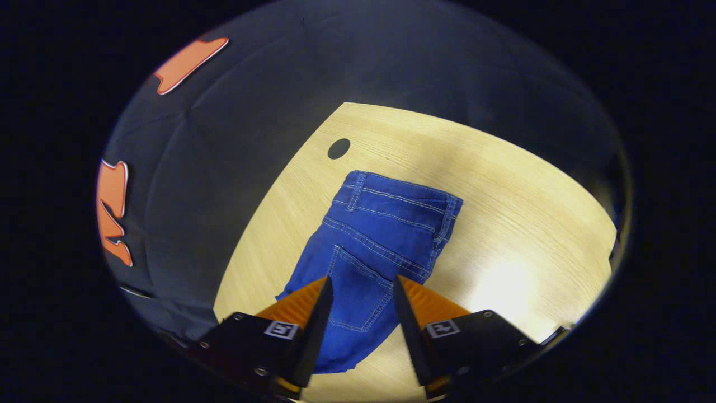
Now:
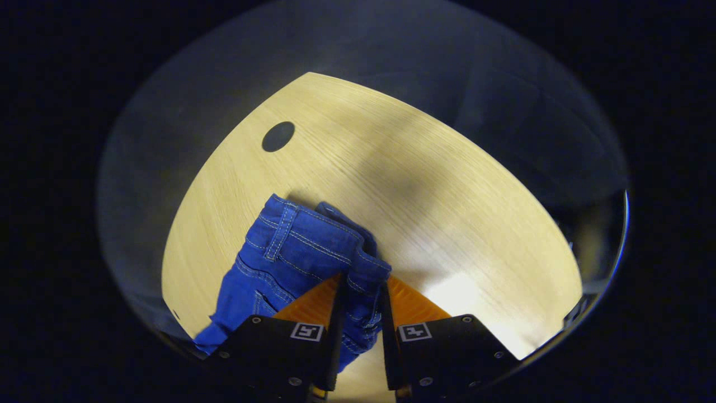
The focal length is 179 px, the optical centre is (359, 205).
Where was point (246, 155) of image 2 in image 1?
[316, 164]
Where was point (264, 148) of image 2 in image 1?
[330, 157]
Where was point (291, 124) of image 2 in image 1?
[346, 139]
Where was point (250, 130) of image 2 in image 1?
[314, 148]
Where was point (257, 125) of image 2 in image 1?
[318, 144]
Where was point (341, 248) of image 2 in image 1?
[397, 197]
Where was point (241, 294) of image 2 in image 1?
[322, 251]
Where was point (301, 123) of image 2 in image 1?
[353, 138]
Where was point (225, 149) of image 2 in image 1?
[294, 164]
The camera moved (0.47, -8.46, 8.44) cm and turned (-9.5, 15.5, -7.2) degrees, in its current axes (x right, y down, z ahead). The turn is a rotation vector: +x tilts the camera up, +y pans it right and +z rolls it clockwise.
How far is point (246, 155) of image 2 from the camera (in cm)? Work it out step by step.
In image 1: (316, 164)
Lens distortion: too large to triangulate
Depth by eye ≈ 22.0 cm
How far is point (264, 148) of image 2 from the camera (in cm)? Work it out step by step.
In image 1: (330, 157)
Lens distortion: too large to triangulate
Depth by eye ≈ 21.3 cm
